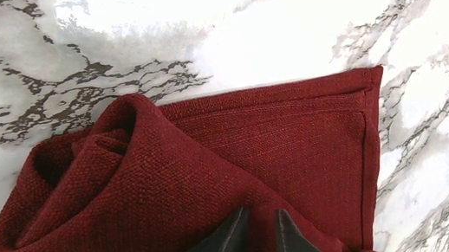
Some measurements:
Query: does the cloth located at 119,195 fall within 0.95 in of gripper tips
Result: No
